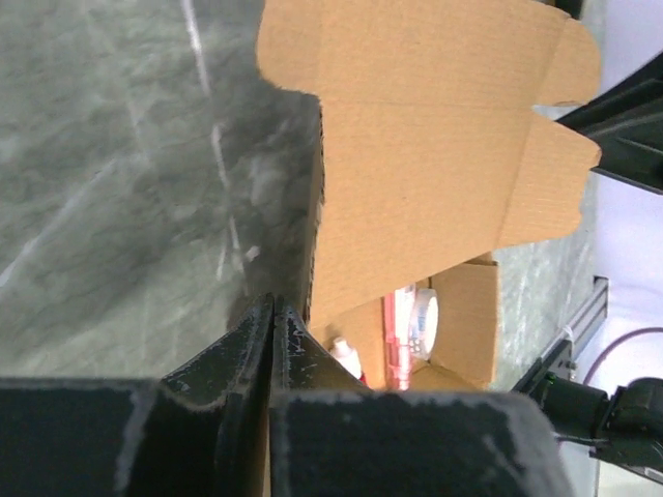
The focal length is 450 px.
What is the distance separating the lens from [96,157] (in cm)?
16.1

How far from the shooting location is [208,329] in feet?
0.678

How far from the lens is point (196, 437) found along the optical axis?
0.045 metres

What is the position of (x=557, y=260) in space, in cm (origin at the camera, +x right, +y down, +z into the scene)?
(27.0, 1.4, 55.9)

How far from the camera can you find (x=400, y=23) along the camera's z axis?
0.550ft

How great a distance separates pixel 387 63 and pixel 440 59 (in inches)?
1.26

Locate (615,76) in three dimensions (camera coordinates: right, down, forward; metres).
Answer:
(0.387, -0.236, 0.643)

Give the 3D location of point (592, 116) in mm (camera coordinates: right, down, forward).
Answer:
(158, -81, 286)

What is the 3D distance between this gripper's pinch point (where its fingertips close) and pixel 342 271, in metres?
0.043

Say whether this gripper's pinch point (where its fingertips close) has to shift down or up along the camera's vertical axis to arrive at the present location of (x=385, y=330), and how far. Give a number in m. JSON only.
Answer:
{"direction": "down", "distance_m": 0.036}

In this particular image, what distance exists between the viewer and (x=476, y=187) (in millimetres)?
246

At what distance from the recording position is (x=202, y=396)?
6.8 centimetres

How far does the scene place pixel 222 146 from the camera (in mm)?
201

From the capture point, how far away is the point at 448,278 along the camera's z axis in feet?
1.068

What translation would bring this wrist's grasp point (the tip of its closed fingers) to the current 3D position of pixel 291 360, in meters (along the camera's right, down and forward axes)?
(0.011, 0.004, -0.059)

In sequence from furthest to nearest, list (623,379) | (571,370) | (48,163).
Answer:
(623,379) > (571,370) > (48,163)

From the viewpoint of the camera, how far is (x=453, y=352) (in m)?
0.335

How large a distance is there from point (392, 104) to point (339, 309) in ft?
0.282

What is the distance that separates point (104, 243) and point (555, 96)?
0.818 feet

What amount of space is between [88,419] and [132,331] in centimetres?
16.3

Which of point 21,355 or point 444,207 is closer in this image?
point 21,355

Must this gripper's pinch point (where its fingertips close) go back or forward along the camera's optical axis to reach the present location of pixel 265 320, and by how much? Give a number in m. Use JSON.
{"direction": "back", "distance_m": 0.031}

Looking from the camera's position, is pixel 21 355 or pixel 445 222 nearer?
pixel 21 355

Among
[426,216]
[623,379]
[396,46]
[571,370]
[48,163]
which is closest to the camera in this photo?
[48,163]

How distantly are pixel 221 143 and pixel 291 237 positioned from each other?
6.4 cm

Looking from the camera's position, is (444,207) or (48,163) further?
(444,207)

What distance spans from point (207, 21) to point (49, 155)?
0.292ft
